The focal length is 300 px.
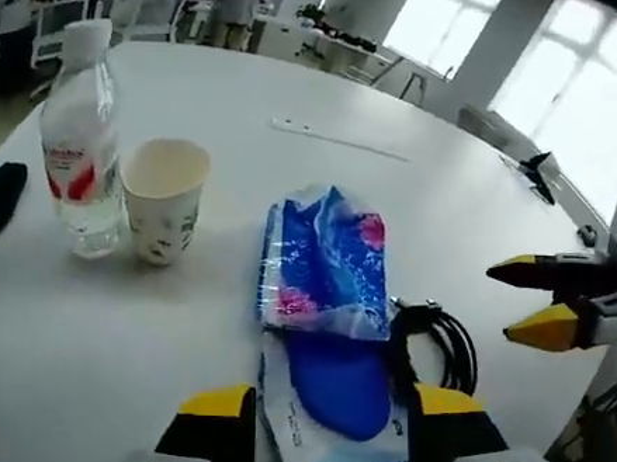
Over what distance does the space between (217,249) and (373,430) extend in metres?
0.195

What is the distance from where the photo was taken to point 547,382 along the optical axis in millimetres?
264

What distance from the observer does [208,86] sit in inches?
20.79

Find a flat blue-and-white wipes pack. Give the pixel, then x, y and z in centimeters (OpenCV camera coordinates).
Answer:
(332, 412), at (1.4, 12.1, 17.2)

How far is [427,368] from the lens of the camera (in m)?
0.232

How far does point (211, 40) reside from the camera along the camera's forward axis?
228.5 cm

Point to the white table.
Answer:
[44, 357]

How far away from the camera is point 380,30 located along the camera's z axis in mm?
3966

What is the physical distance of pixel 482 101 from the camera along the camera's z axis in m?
2.457

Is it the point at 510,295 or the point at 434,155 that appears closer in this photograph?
the point at 510,295

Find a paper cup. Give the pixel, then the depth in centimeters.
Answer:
[163,200], 16.5 centimeters

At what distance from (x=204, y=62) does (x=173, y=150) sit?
1.976ft

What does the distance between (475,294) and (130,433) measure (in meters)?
0.401

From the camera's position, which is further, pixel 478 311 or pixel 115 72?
pixel 115 72

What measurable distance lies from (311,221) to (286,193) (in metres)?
0.096

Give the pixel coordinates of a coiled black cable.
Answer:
(440, 340)

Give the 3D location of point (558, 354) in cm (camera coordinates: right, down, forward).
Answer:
(39.9, 19.0, 31.6)

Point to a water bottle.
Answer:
[82, 146]

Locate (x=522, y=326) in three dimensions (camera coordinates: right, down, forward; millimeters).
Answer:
(127, 55, 136)

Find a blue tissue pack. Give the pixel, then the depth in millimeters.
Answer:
(322, 267), 225 millimeters

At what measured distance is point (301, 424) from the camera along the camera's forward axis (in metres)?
0.161

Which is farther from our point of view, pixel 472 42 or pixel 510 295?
pixel 472 42

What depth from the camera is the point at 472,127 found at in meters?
2.195
